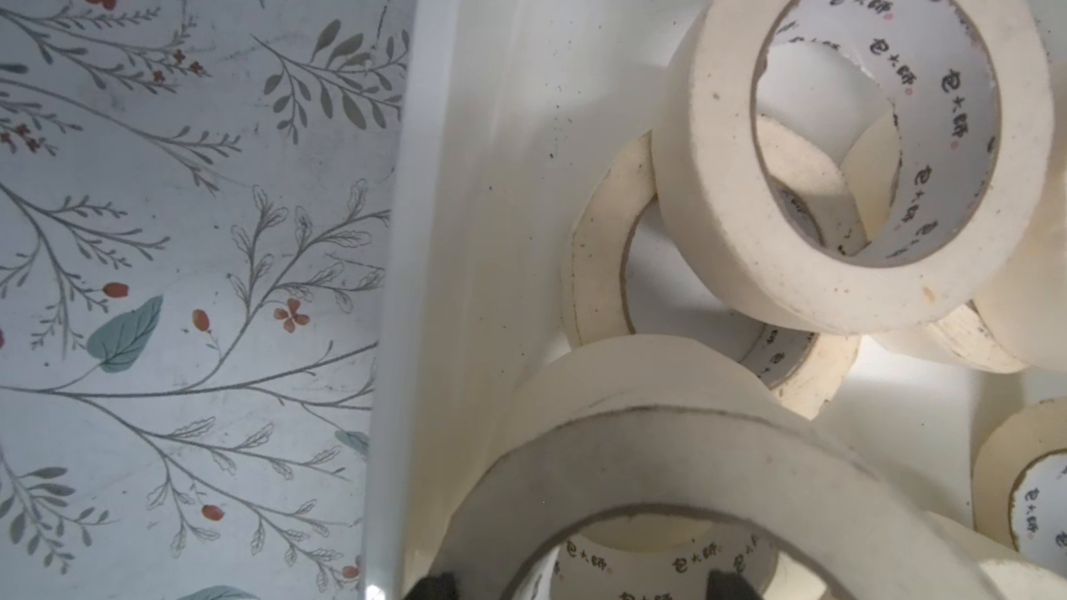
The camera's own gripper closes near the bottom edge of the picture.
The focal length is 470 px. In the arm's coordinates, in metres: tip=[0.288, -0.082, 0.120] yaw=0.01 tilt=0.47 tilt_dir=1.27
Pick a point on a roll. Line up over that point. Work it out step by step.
Roll: pixel (1065, 309)
Going straight down, the gripper lands at: (537, 454)
Error right in the picture ~ 0.167 m
Error up in the picture ~ 0.057 m
Picture right, in the arm's axes = (cos(yaw), sin(yaw)) = (cos(0.01), sin(0.01)) = (1.000, 0.010)
Picture up, in the arm's axes = (-sin(yaw), cos(yaw)) = (-0.010, 1.000)
Move = error right * picture right + error up * picture up = 0.167 * (1.000, 0.010) + 0.057 * (-0.010, 1.000) = (0.166, 0.059) m
Goal = tip + move = (0.288, -0.082) + (0.166, 0.059) = (0.454, -0.023) m
Distance to move = sqrt(0.166**2 + 0.059**2) = 0.176 m
Lined up before the move (within 0.02 m)? 0.176 >= 0.02, so no
